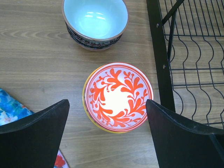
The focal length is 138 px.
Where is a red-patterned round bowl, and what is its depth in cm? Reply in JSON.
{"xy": [119, 96], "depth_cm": 27.0}
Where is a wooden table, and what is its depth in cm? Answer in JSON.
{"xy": [35, 52], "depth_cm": 30.3}
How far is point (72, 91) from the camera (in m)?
0.296
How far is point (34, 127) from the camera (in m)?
0.086
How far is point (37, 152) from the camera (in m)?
0.089
